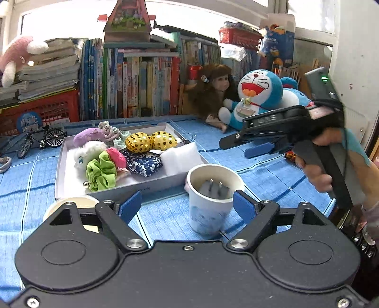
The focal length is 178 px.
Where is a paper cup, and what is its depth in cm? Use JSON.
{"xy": [211, 199], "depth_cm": 20.2}
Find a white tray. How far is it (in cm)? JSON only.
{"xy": [62, 171], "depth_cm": 29.9}
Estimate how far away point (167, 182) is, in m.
0.316
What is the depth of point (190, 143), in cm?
33.5
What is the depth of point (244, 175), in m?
0.390
